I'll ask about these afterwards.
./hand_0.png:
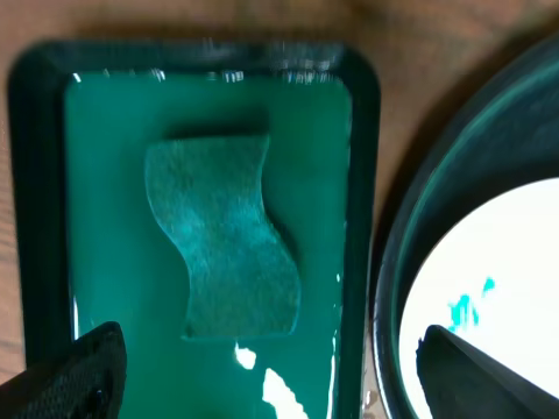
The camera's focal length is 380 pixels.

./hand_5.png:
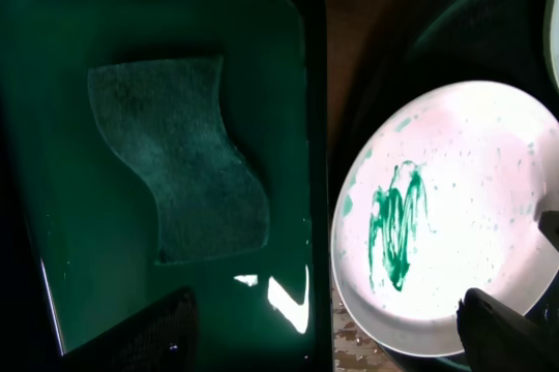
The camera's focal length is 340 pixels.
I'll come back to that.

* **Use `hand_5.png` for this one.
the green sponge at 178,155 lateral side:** Left.
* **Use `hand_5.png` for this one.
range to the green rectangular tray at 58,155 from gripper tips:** 20.0 centimetres.
